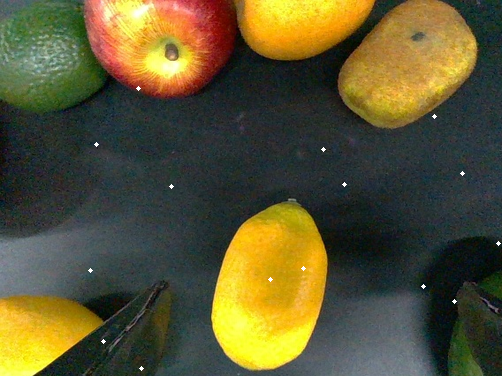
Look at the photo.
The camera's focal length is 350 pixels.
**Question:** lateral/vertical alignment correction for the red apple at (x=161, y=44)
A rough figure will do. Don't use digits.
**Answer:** seven centimetres to the left; six centimetres up

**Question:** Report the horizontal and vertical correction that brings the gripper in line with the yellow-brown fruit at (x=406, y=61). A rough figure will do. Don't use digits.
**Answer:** five centimetres to the right; five centimetres up

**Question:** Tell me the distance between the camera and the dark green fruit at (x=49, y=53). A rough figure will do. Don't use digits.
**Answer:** twenty centimetres

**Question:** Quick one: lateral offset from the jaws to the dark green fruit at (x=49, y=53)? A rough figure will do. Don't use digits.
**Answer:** fourteen centimetres to the left

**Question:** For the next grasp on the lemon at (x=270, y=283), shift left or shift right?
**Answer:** left

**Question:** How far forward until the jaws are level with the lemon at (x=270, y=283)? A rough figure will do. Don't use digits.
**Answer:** four centimetres

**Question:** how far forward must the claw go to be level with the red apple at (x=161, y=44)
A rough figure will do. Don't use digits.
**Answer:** twelve centimetres

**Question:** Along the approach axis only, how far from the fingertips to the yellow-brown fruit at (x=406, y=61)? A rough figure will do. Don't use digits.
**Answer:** eleven centimetres

